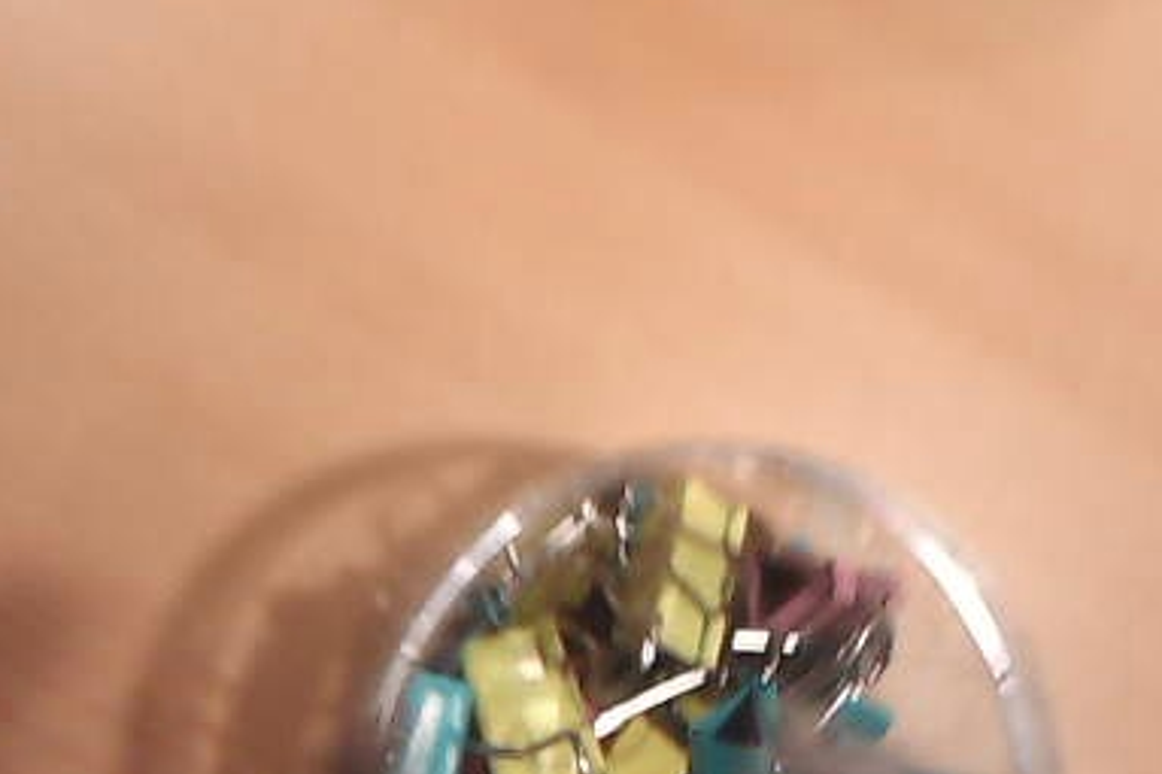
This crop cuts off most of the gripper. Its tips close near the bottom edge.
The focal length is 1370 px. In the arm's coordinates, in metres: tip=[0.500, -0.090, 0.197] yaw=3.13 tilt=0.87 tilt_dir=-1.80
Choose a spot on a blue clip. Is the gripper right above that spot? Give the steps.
Blue clip: pixel (735, 736)
Where the gripper would land: (447, 730)
Offset right in the picture ≈ 0.043 m
Offset up in the picture ≈ 0.000 m
Picture right, in the arm's axes = (cos(yaw), sin(yaw)) = (cos(3.13), sin(3.13)) = (-1.000, 0.012)
Picture up, in the arm's axes = (-sin(yaw), cos(yaw)) = (-0.012, -1.000)
Move = offset right * picture right + offset up * picture up = 0.043 * (-1.000, 0.012) + 0.000 * (-0.012, -1.000) = (-0.043, 0.001) m
Goal = tip + move = (0.500, -0.090) + (-0.043, 0.001) = (0.457, -0.089) m
Distance to move = sqrt((-0.043)^2 + 0.001^2) = 0.043 m
Lined up (within 0.02 m)? 0.043 >= 0.02, so no
